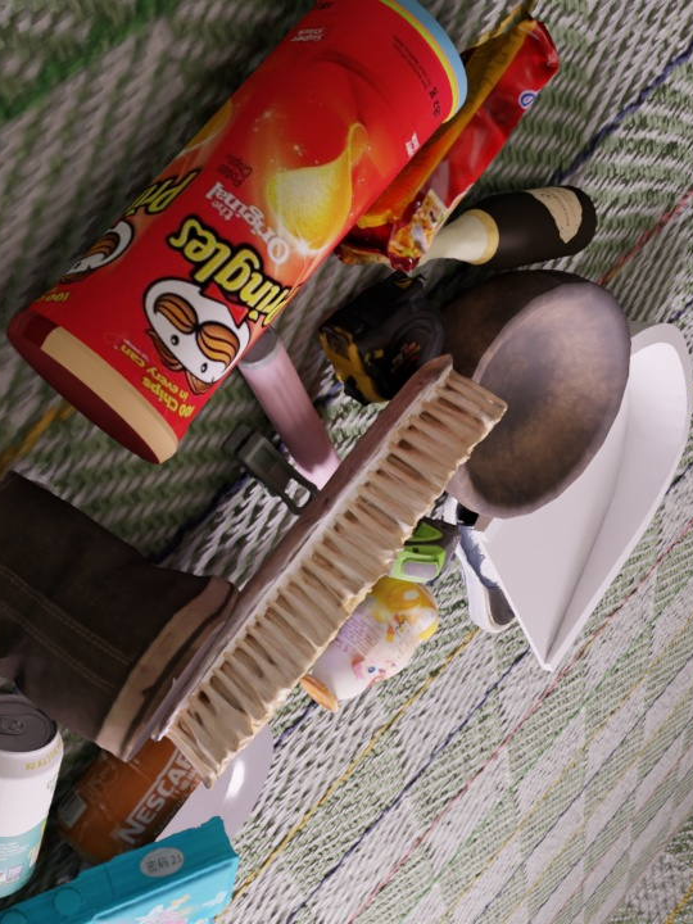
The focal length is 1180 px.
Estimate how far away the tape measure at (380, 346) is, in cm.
68.3
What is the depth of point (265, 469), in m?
0.67
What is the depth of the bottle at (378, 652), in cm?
83.6
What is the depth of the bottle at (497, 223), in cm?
70.0
